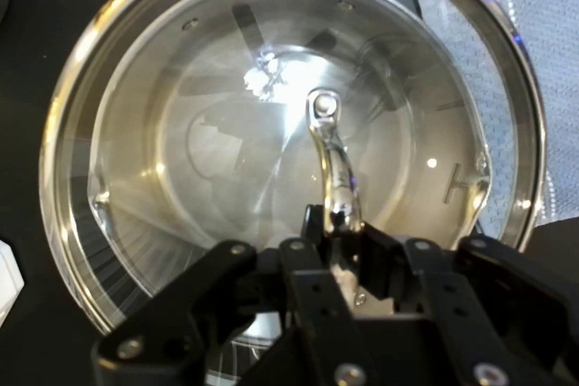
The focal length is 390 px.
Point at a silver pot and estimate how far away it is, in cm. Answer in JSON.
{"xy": [448, 162], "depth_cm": 22.3}
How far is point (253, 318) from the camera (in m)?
0.128
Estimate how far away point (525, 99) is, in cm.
19.2
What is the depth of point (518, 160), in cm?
20.4
